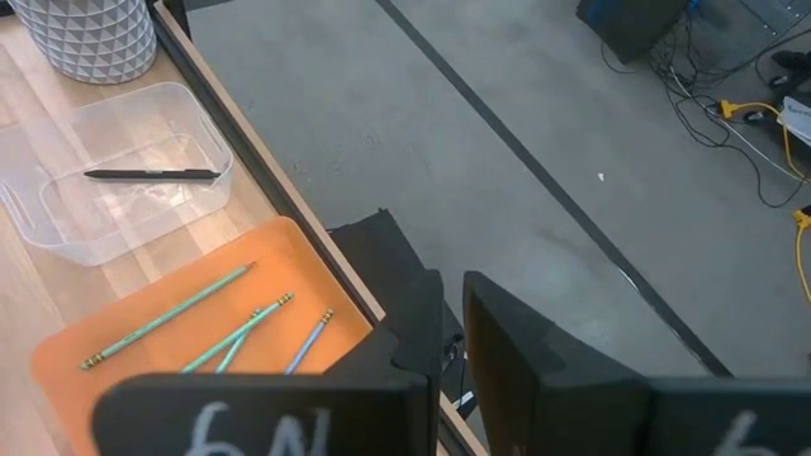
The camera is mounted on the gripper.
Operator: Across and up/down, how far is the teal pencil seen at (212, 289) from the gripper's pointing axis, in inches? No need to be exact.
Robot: left: 9 inches; down: 7 inches
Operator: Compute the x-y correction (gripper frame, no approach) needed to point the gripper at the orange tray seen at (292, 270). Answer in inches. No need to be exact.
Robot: left: 6 inches; down: 6 inches
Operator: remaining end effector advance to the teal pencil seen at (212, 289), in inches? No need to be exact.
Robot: about 12 inches
